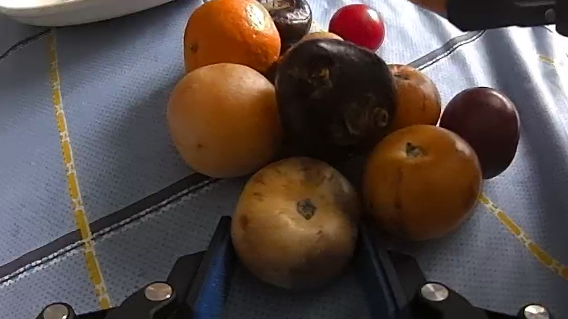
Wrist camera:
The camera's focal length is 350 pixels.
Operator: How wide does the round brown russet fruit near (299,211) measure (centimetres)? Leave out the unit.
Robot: 3.9
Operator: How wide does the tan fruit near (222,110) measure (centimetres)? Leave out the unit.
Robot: 4.0
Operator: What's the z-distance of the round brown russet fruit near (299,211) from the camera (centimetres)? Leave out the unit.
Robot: 10.3
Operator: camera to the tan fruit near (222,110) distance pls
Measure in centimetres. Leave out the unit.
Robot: 11.6
